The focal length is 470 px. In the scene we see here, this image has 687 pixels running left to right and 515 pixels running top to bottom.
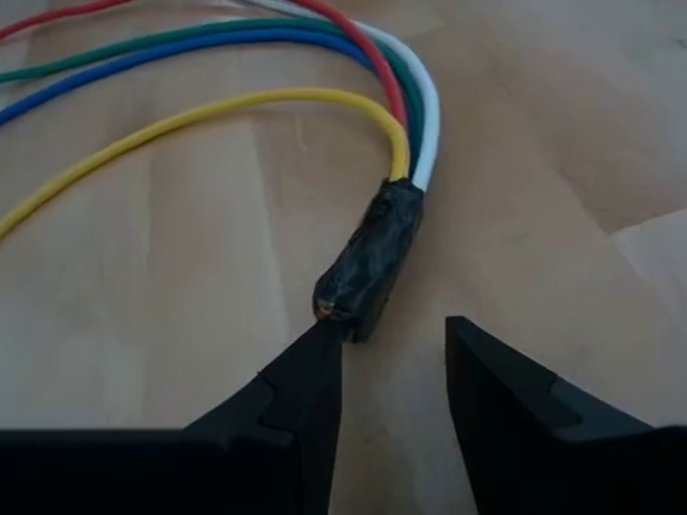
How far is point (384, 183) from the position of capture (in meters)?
0.130

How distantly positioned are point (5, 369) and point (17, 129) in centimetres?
13.4

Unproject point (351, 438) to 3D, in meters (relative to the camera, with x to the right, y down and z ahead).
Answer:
(0.002, 0.043, 0.110)

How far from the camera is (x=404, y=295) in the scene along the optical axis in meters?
0.129

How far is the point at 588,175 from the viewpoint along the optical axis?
0.446 feet

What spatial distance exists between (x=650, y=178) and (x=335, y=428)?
111 millimetres

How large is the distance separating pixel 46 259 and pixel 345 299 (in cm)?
13.4

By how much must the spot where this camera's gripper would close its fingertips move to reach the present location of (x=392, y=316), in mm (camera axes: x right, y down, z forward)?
(2, -2, 17)

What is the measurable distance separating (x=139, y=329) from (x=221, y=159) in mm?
74

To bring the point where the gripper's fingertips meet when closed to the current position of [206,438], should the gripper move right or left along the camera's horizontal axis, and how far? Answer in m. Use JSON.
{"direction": "left", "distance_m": 0.022}

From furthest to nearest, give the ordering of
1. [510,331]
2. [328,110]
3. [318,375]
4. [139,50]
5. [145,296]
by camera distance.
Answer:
[139,50]
[328,110]
[145,296]
[510,331]
[318,375]

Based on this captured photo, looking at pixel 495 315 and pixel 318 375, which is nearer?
pixel 318 375

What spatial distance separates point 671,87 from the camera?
0.485 ft

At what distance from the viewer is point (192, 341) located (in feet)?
0.458

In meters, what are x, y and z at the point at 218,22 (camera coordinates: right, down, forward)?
(-0.060, -0.113, 0.221)

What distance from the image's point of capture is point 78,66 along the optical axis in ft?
0.804

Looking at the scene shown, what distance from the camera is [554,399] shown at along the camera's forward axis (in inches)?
2.65

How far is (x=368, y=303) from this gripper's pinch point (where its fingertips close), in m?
0.009

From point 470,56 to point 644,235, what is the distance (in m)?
0.103

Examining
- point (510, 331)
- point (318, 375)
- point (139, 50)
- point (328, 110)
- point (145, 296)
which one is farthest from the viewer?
point (139, 50)

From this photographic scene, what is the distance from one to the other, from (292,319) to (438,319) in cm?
4.1

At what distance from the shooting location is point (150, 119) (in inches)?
8.08

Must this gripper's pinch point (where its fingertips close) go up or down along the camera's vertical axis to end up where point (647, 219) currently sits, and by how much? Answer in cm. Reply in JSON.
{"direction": "up", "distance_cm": 2.8}

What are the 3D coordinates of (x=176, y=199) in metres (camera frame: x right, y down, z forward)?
(-0.064, -0.022, 0.179)

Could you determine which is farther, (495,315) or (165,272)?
(165,272)

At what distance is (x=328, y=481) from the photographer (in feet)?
0.294

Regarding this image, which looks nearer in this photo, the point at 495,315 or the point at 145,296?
the point at 495,315
